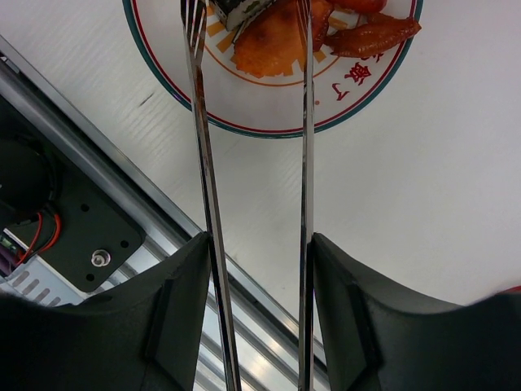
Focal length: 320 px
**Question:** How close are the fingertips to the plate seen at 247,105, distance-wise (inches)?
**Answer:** ~4.7 in

